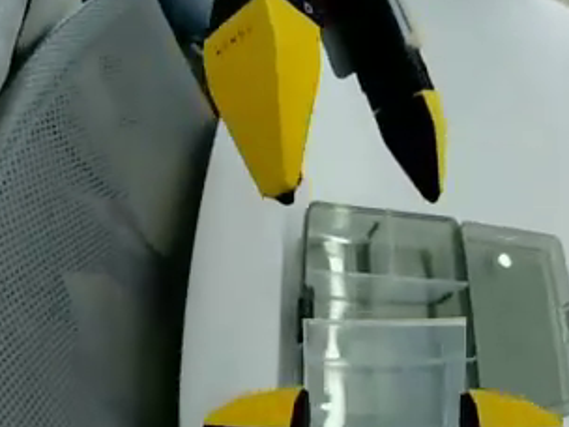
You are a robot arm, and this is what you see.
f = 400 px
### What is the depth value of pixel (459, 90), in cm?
That's 42.0 cm.

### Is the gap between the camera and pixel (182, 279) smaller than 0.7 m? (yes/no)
Yes.

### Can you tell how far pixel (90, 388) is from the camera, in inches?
Estimated at 8.3 in.

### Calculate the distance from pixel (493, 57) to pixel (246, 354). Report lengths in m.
They're about 0.491 m apart.

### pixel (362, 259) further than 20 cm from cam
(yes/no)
Yes.

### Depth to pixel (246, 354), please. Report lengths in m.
0.267 m from the camera.

